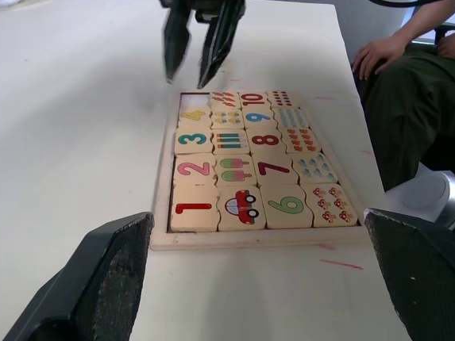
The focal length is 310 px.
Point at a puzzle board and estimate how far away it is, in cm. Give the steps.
Location: (252, 176)
Edge pixels: (159, 171), (340, 165)
Size in pixels = √((340 − 159)² + (171 − 165)²) = 181 px
Real size ≈ 13.0 cm
Distance = focal length × real size ÷ size in pixels = 310 × 13.0 ÷ 181 = 22.3 cm
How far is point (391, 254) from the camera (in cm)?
8.7
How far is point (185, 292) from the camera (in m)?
0.150
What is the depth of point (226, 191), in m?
0.200
